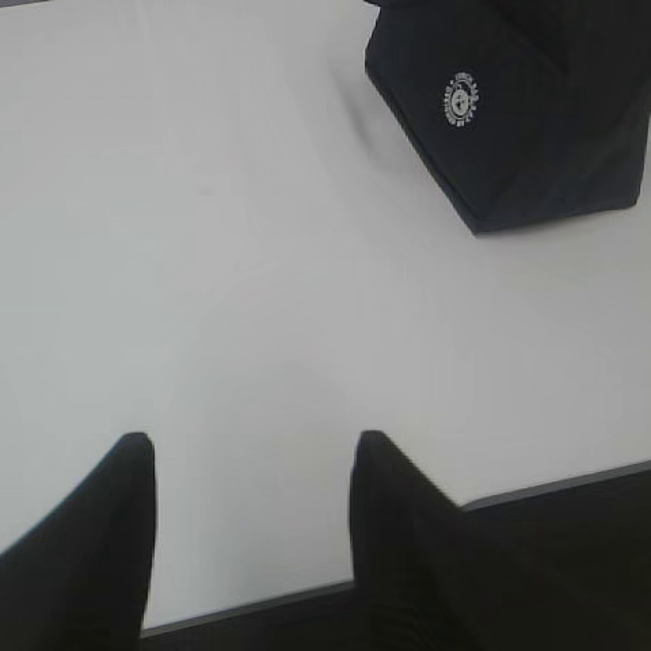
- What is the lateral distance, with direction, from the gripper tips to the bag seen at [521, 101]?
[A] left: 15.8 cm [B] right: 15.8 cm
- B
- Tool tip moves 60 cm along its heading. Still short of the bag seen at [521, 101] afterwards?
[A] Yes [B] No
- B
- Can you tell me the distance from the gripper's fingers to the small white logo?
[A] 58.5 cm [B] 88.9 cm [C] 38.5 cm
- C
- in my own camera frame should I move up or down so I'm pointing straight at the bag seen at [521, 101]
[A] down [B] up
- B
